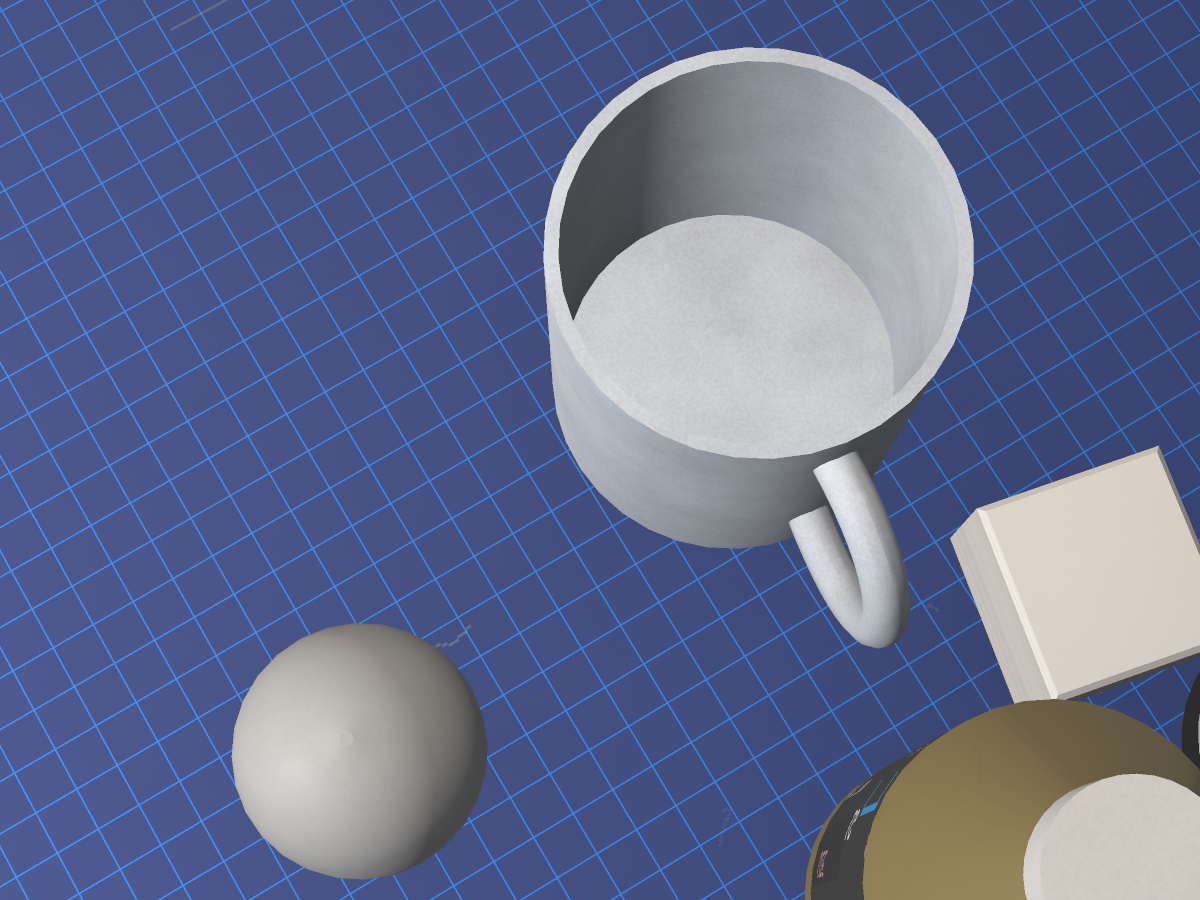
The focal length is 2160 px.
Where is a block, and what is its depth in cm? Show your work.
Position in the image: (1086, 579)
Endpoints: (1054, 482), (1124, 682)
Apparent span = √((1124 − 1054)² + (682 − 482)²) = 212 px
Actual span ≈ 4.7 cm
Distance = focal length × actual span / apparent span = 2160 × 4.7 / 212 = 47.9 cm
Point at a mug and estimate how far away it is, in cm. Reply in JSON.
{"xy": [756, 309], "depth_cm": 53.2}
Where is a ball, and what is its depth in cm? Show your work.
Position in the image: (359, 751)
Endpoints: (324, 873), (394, 628)
Apparent span = √((394 − 324)² + (873 − 628)²) = 255 px
Actual span ≈ 5.5 cm
Distance = focal length × actual span / apparent span = 2160 × 5.5 / 255 = 46.6 cm
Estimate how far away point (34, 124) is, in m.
0.55
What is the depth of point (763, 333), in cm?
53.1
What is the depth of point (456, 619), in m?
0.52
